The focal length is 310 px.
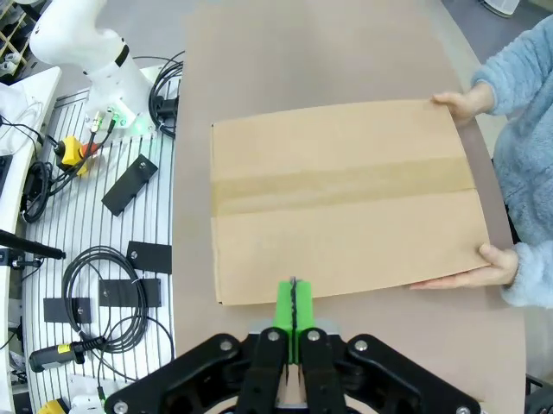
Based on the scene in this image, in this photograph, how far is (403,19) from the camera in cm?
61.3

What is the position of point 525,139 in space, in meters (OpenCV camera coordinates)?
(0.501, -0.151, 0.464)

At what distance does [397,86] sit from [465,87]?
1517mm

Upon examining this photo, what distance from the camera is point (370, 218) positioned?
36.9 centimetres

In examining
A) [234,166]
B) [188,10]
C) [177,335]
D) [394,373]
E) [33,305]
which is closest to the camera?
[394,373]

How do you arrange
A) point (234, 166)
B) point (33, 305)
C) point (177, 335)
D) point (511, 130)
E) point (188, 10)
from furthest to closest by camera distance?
point (188, 10)
point (33, 305)
point (511, 130)
point (177, 335)
point (234, 166)

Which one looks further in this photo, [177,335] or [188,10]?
[188,10]

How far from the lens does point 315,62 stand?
0.573 meters

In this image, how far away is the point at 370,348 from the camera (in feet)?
0.311

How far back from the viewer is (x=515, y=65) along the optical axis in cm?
39.9

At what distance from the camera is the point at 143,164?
2.204ft

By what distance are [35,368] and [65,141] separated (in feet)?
1.885

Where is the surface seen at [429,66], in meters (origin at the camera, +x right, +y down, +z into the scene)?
(0.333, -0.321, 0.563)

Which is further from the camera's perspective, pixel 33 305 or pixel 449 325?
pixel 33 305

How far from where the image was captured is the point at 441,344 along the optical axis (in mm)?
409

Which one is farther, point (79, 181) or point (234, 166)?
point (79, 181)

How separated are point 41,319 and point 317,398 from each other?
0.817m

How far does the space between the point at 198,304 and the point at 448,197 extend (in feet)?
1.286

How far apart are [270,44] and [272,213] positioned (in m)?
0.423

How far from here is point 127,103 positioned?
65.7cm

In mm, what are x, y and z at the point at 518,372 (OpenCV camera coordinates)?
(434, 285, 376)

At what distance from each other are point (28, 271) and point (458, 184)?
964mm

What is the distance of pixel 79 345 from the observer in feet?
1.736
